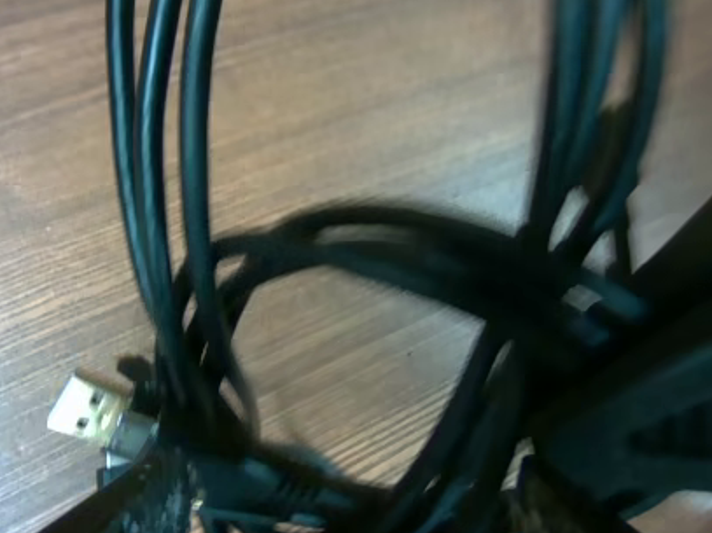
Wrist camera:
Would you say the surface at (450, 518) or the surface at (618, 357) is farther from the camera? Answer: the surface at (450, 518)
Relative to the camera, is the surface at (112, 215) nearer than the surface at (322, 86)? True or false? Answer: true
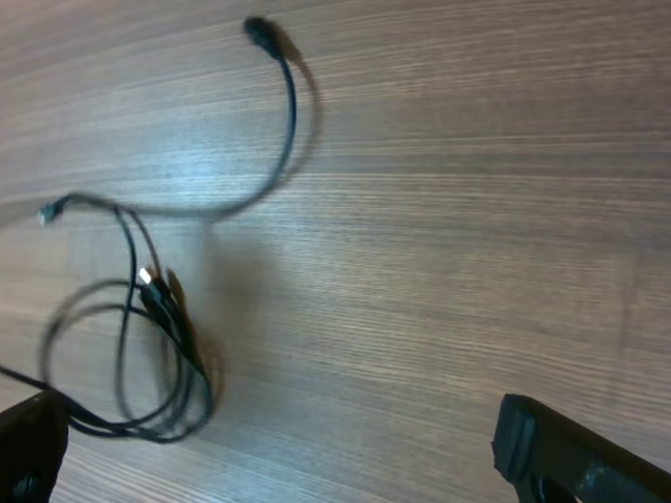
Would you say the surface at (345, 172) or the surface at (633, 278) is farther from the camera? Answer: the surface at (345, 172)
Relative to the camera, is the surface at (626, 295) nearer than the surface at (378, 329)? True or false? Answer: true
